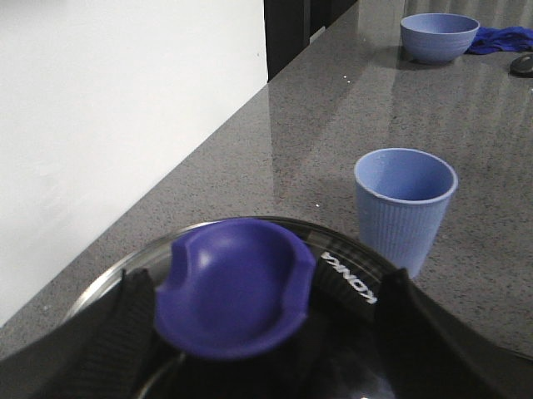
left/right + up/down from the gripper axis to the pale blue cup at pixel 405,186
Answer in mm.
136 mm right and 69 mm down.
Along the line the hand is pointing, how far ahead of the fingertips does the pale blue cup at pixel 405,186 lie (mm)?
~267 mm.
